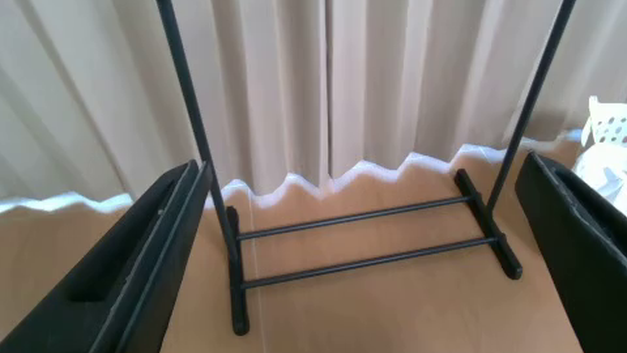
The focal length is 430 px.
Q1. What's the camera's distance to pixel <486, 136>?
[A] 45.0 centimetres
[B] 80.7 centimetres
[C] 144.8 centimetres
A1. [C]

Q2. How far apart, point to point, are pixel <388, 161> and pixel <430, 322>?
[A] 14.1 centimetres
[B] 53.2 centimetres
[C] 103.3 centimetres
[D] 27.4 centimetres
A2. [B]

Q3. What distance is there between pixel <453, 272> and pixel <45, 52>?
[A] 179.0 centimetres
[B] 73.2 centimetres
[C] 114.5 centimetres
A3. [C]

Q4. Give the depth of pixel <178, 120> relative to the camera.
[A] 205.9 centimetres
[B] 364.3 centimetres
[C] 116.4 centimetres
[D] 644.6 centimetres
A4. [C]

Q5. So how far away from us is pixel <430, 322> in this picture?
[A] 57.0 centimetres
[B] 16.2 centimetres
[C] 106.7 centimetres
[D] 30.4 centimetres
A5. [C]

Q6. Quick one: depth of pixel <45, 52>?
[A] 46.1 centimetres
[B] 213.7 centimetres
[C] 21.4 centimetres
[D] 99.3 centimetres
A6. [D]

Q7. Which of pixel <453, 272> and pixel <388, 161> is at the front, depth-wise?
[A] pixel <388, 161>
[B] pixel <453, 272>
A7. [B]

